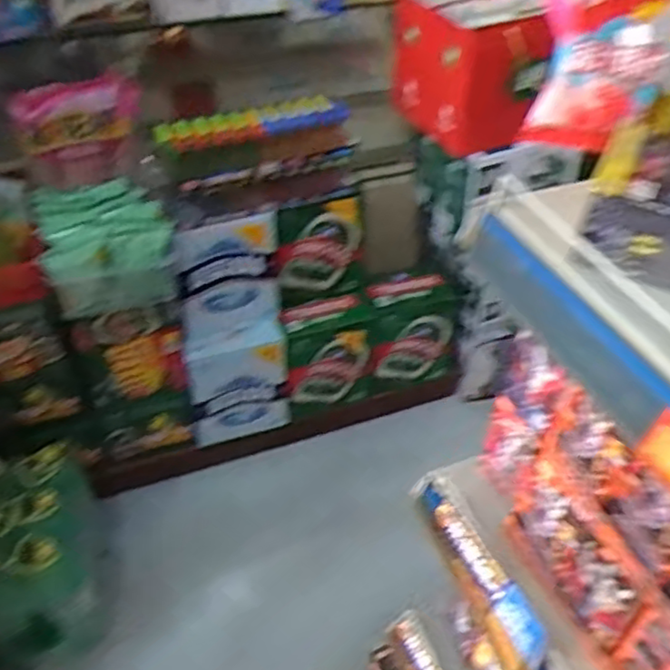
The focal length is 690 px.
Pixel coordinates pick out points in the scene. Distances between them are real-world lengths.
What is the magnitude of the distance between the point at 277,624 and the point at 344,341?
24.64 inches

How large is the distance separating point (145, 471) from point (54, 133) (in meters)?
0.769

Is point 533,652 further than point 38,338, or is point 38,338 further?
point 38,338

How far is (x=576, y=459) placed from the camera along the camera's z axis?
0.585m

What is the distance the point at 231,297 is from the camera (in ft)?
4.910

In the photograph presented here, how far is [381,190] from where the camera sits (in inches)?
73.68

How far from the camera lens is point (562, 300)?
50.1cm

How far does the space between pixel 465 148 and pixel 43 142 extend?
0.877 meters

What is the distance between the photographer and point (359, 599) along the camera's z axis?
1.480 metres

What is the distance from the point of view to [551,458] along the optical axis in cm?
62.1

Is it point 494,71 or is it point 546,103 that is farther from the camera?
point 494,71

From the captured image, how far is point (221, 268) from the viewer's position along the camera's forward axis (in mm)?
1441

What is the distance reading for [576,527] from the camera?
60.8cm

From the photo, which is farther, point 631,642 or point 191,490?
point 191,490

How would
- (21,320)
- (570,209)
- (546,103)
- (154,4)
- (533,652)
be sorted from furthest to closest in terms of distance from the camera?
(154,4) > (21,320) > (533,652) > (546,103) > (570,209)

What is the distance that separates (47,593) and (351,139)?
3.365ft

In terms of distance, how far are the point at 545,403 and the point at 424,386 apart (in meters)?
1.249

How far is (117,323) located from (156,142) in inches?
14.99

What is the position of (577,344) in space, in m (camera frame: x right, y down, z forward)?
(0.181, 0.007, 0.515)

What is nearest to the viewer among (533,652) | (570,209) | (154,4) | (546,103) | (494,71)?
(570,209)

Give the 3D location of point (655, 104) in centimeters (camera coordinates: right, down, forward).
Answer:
(25.4, -18.3, 55.0)

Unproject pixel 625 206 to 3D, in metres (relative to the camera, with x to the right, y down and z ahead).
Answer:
(0.181, -0.080, 0.431)

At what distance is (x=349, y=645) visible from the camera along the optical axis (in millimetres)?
1466
